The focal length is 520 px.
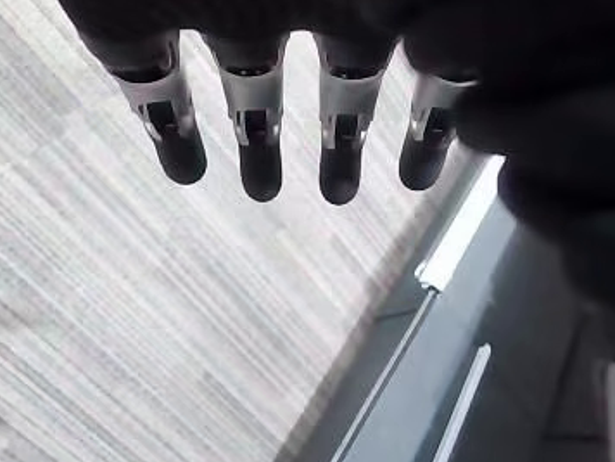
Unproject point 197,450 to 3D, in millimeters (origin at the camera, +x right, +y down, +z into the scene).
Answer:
(-127, 253, 578)

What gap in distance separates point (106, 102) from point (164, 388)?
1.113 feet

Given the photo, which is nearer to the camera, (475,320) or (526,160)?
(526,160)

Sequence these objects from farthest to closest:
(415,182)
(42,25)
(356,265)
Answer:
(356,265), (42,25), (415,182)

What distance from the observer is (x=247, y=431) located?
62.0 cm

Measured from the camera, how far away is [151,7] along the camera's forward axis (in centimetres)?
8.7

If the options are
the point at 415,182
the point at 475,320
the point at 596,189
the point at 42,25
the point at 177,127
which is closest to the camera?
the point at 596,189

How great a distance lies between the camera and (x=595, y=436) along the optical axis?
0.69 meters

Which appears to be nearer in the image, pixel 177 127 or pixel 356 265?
pixel 177 127

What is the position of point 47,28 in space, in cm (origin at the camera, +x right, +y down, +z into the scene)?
(-28.9, -22.0, 63.7)

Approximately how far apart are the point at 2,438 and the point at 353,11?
0.55 m

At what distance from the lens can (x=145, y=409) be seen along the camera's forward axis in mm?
563

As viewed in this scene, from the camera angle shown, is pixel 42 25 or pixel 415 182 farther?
pixel 42 25

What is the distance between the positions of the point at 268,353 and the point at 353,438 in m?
0.17

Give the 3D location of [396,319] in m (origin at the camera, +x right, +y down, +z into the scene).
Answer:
(0.126, 0.123, 0.720)

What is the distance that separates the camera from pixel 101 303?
574 mm

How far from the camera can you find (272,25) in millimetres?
89

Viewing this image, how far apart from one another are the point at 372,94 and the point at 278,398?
574mm

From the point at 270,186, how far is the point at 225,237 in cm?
51.1

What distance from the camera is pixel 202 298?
64.3 cm

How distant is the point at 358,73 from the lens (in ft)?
0.43

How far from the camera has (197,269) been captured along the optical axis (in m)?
0.65

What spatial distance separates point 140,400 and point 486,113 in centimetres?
57.3
